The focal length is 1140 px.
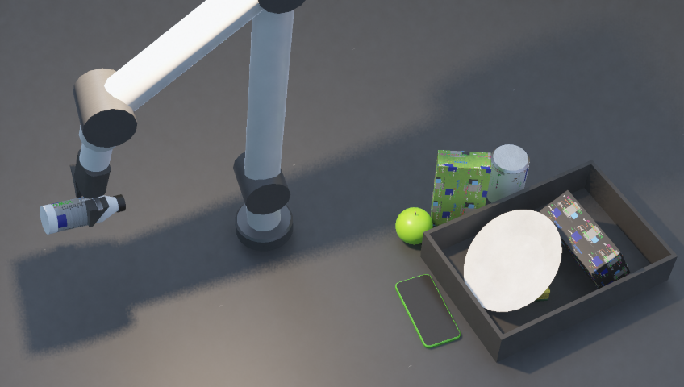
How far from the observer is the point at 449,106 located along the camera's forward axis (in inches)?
93.89

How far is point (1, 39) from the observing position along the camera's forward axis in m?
2.492

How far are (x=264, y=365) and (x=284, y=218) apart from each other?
30.1cm

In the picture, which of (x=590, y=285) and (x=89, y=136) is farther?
(x=590, y=285)

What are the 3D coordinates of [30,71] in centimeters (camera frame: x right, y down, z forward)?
(-66.7, -26.1, 243.1)

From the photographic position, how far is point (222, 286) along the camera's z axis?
208.6 centimetres

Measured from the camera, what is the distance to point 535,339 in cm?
200.4

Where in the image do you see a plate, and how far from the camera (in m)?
(513, 260), 2.075 m

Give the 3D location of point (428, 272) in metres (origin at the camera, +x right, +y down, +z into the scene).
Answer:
(0.161, 0.146, 2.113)

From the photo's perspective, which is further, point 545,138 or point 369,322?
point 545,138

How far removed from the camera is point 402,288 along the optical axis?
2.079m

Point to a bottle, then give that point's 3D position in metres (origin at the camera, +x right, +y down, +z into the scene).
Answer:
[75, 213], at (-0.455, 0.034, 1.941)

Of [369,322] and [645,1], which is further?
[645,1]

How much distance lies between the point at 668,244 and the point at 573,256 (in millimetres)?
207

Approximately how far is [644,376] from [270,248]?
710mm

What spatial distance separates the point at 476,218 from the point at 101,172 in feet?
2.302

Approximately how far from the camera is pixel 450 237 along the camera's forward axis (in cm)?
212.4

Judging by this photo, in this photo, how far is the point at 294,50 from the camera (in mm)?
2484

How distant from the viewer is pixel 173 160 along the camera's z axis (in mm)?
2278
